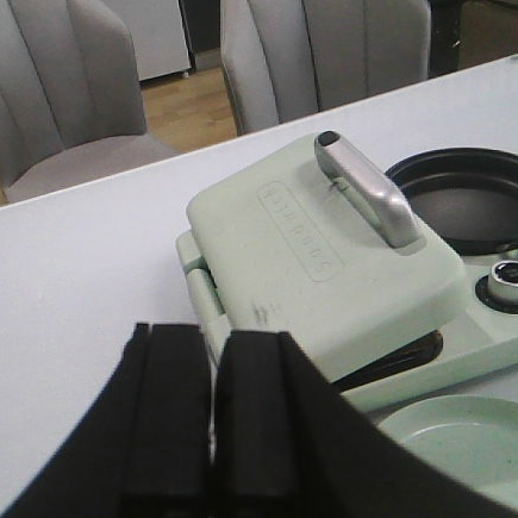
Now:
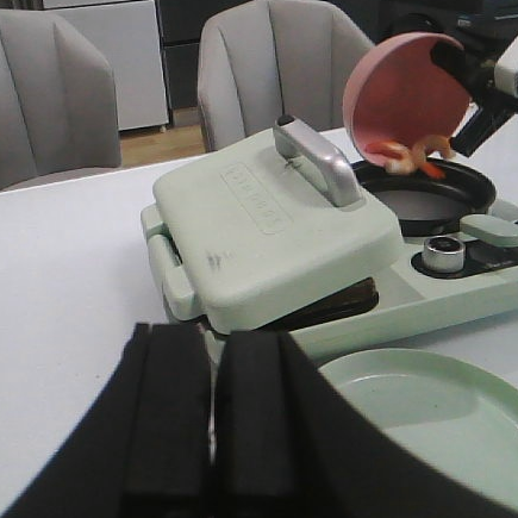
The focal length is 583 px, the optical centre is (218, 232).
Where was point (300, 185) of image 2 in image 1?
[348, 215]
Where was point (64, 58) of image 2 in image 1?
[79, 25]
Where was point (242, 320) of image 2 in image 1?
hidden
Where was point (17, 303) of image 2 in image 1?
[58, 337]
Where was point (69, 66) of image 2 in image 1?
[85, 32]
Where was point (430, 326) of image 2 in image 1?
[499, 365]
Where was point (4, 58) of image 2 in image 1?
[17, 30]
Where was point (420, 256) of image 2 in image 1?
[486, 282]
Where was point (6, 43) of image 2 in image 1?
[18, 13]
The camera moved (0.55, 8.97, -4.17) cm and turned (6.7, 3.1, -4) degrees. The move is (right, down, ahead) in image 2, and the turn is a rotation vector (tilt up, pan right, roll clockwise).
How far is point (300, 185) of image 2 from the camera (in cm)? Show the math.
In image 1: (348, 215)
Lens distortion: small
Corrected for the turn = (348, 215) rotated by (-6.7, -3.1, 4) degrees = (314, 291)
Shift in y = 291 - 185 = 106 px
Pixels from centre = 291 - 232 = 59 px
Depth = (focal length × move down - pixels from centre × move ahead) / shift = (583 × 8.97 - 59 × (-4.17)) / 106 = (5229.51 - (-246.03)) / 106 = 5475.54 / 106 = 51.7 cm
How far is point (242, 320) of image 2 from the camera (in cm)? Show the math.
In image 1: hidden, so can't triangulate
Estimated depth ≈ 43.1 cm
